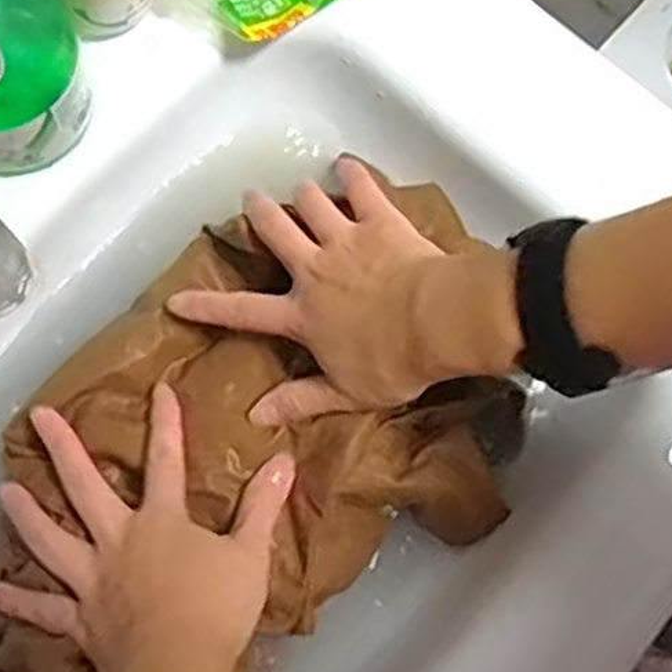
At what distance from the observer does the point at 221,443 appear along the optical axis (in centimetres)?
47.4

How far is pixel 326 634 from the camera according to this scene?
0.500 metres

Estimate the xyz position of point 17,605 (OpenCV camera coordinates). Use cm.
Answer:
(-15.3, 12.8, 45.9)

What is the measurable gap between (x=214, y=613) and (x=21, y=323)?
0.724ft

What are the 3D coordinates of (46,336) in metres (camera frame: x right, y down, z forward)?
(-0.165, 0.000, 0.528)

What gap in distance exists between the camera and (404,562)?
50.7 centimetres

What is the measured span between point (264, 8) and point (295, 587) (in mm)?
300

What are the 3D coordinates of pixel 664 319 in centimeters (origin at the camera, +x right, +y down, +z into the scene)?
(10.8, -0.6, 31.7)

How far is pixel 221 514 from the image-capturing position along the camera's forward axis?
471mm

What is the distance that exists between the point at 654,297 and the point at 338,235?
17.9cm

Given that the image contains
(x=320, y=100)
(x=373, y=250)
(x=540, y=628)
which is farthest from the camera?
(x=320, y=100)

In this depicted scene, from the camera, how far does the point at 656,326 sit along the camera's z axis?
32.1cm

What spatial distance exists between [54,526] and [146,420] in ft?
0.230

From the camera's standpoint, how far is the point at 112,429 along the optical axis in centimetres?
49.6

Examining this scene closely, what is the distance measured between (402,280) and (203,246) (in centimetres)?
14.5

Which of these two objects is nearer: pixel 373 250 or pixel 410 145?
pixel 373 250

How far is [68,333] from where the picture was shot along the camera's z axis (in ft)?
1.735

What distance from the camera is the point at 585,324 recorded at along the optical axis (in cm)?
33.8

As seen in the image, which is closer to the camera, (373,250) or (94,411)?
(373,250)

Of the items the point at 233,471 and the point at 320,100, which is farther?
the point at 320,100

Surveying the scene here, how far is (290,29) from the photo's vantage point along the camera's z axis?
19.25 inches

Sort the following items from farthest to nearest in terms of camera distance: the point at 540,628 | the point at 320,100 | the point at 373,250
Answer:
the point at 320,100 → the point at 540,628 → the point at 373,250

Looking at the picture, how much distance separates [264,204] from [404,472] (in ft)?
0.497
